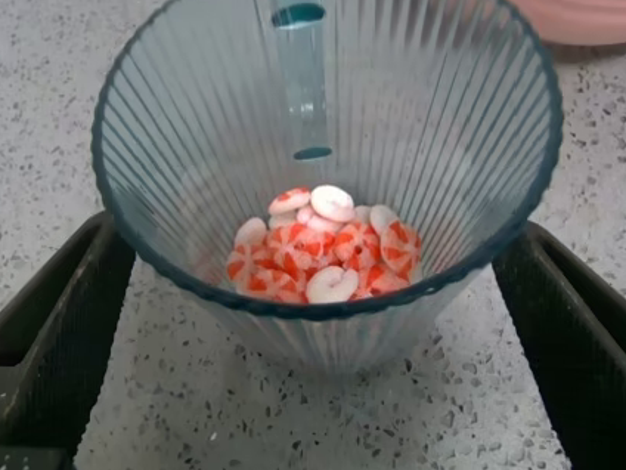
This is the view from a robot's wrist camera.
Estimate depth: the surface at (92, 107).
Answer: 9.2 in
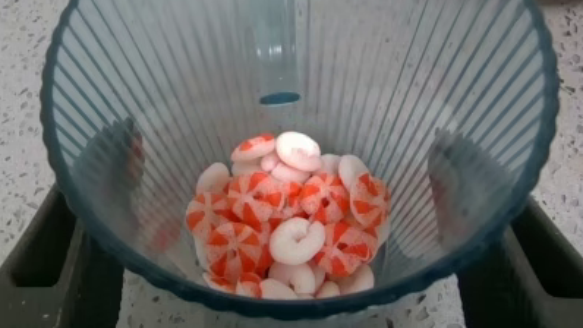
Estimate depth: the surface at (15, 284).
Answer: 2.9 in
